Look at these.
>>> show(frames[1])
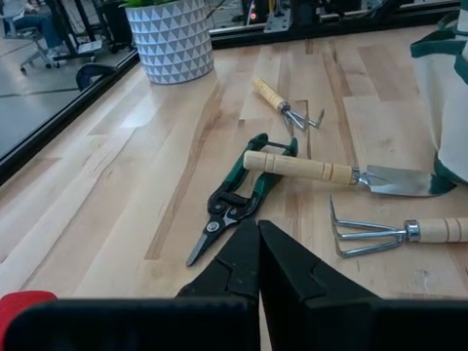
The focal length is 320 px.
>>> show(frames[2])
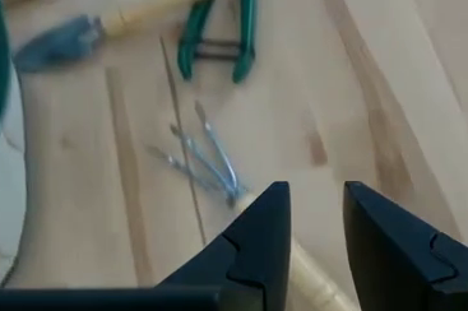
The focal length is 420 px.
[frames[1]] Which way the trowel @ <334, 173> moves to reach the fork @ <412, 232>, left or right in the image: right.
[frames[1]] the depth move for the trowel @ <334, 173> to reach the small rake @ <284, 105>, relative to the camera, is farther
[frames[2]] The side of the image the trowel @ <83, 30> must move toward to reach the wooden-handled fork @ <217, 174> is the right.
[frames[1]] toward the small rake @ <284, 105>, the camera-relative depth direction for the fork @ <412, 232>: farther
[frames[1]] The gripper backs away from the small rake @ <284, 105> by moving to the left.
